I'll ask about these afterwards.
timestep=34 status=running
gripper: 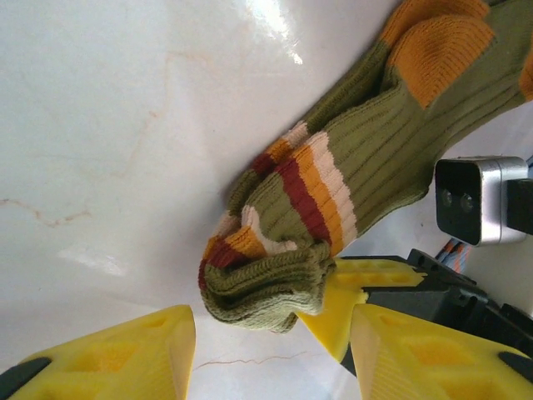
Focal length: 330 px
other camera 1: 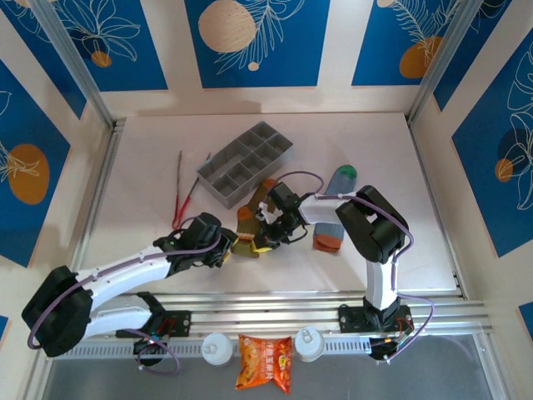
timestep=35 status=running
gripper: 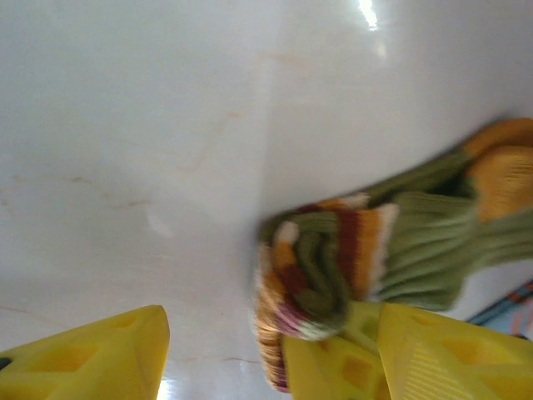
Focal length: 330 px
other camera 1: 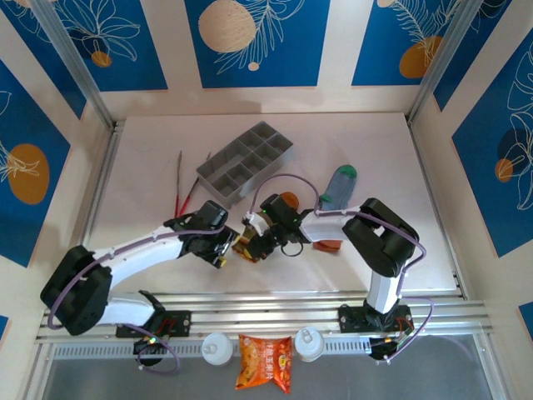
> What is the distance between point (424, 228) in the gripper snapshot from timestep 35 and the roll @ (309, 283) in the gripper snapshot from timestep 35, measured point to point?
Approx. 6.5 centimetres.
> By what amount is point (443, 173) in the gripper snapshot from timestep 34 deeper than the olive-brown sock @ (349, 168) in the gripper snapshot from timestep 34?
Approx. 2.8 centimetres.
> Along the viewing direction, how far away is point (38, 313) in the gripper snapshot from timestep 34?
Approx. 10.1 centimetres.
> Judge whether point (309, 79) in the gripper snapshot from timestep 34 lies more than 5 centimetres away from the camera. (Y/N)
Y.
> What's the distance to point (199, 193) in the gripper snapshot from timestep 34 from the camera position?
Approx. 11.9 centimetres.
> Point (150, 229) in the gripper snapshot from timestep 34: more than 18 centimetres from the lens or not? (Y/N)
N.
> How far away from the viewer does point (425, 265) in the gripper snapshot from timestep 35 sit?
Approx. 15.5 centimetres.
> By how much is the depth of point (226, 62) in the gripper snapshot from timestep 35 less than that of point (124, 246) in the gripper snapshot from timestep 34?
2.6 centimetres.
